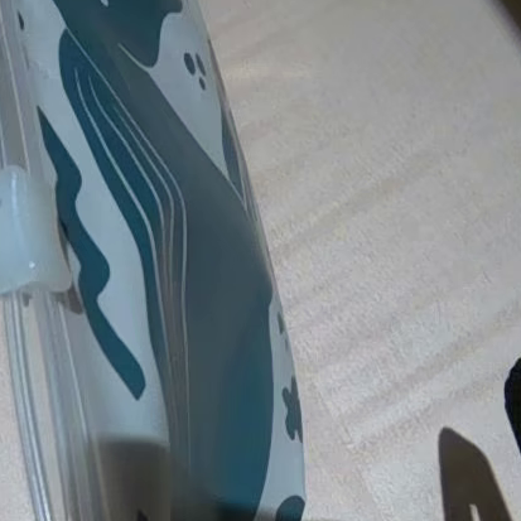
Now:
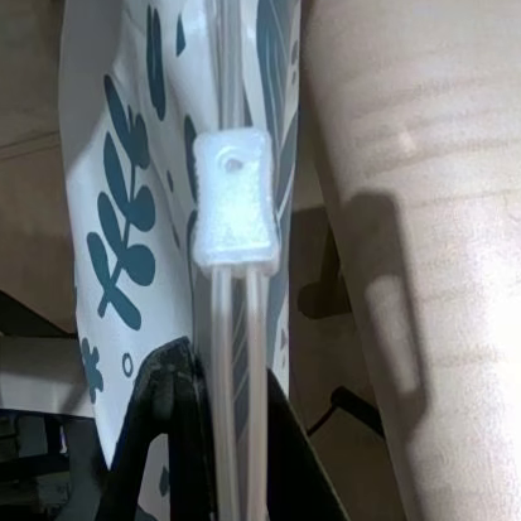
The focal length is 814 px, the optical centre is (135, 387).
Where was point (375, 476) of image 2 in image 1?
hidden
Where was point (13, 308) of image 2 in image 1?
out of view
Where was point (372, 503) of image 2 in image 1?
out of view
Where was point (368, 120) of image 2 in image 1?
out of view
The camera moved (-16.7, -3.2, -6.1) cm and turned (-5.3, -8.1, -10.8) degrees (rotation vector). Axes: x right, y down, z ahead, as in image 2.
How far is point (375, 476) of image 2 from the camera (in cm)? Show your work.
Match in image 1: hidden, so can't triangulate
Depth by eye ~ 101.2 cm
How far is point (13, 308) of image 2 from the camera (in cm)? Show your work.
Match in image 1: out of view, so can't triangulate
Depth by eye ~ 89.6 cm
